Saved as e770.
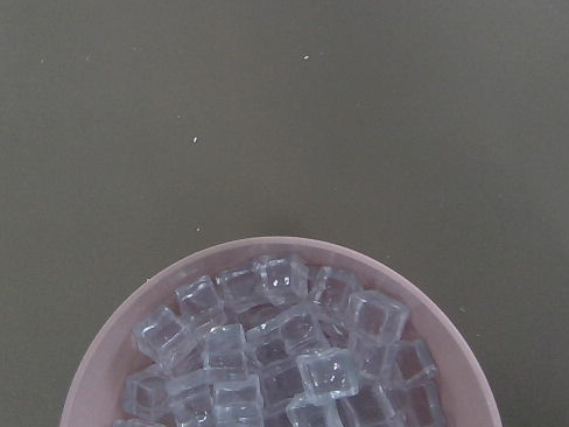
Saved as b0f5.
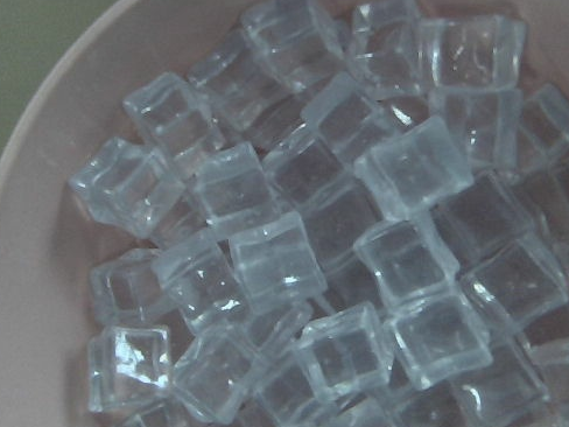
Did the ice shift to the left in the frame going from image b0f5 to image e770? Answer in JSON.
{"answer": "no"}
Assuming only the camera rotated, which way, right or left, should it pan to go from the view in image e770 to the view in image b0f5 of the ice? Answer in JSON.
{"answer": "right"}
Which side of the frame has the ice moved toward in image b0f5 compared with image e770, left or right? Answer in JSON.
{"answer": "left"}
